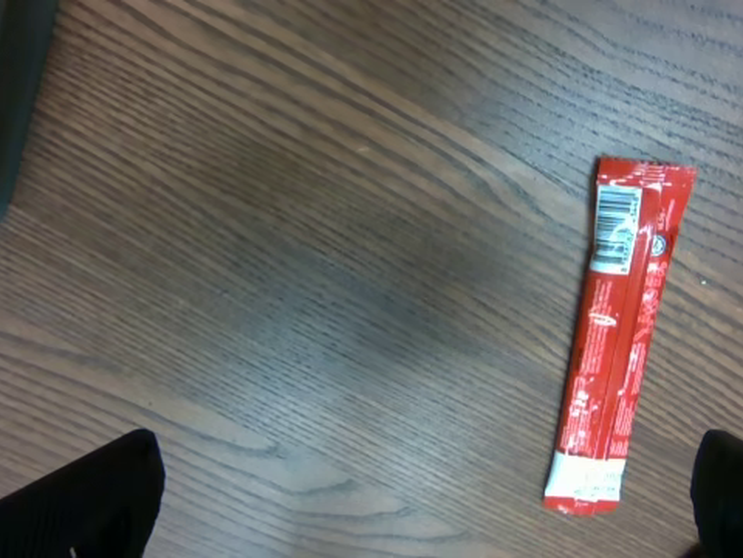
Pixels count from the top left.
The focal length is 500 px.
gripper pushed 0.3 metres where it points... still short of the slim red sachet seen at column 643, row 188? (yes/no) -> no
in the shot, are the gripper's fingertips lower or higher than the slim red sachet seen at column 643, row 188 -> lower
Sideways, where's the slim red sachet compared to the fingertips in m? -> 0.084 metres right
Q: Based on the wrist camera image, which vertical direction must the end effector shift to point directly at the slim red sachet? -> up
